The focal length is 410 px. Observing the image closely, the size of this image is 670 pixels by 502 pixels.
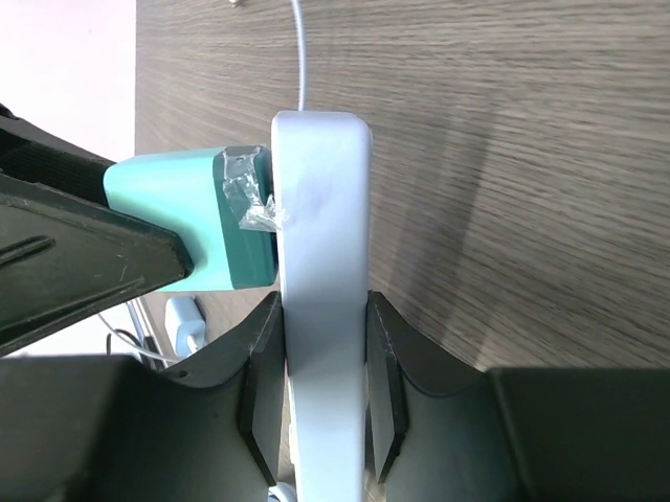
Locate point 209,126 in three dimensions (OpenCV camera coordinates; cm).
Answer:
(-10.9, -10.7, 35.1)

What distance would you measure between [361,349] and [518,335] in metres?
0.051

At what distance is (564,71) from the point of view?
0.372 ft

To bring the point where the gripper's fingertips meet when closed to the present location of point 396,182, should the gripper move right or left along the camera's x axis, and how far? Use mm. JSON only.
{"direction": "right", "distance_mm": 28}

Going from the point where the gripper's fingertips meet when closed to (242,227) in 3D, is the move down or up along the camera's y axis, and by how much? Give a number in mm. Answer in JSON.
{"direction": "up", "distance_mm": 25}

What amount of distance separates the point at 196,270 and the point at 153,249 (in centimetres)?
1.5

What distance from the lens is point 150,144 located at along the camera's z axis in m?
0.545

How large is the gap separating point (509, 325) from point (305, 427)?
0.250ft

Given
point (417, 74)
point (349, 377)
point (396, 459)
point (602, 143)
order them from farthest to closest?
point (417, 74) > point (349, 377) > point (602, 143) > point (396, 459)

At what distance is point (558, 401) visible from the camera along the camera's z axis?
3.2cm

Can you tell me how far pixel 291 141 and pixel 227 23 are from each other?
0.253 m

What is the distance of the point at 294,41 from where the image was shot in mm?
229

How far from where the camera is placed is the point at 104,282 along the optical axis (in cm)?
11.6

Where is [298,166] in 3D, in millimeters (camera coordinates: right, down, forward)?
(-10, -23, 111)

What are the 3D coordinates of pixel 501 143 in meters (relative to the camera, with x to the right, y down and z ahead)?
(0.053, -0.034, 0.131)

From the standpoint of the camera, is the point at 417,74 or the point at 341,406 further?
the point at 417,74

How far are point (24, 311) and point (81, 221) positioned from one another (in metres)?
0.034

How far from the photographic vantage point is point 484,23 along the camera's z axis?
0.436ft

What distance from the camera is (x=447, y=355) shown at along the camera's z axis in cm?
8.5

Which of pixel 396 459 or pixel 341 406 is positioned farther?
pixel 341 406

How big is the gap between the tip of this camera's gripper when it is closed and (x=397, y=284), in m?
0.038

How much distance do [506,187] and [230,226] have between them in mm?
87

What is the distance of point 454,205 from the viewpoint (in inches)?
5.80

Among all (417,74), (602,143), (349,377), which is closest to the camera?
(602,143)

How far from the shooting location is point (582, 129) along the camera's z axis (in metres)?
0.111

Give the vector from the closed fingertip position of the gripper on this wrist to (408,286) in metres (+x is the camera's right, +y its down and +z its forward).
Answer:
(0.033, -0.003, 0.020)

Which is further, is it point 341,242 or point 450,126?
point 450,126
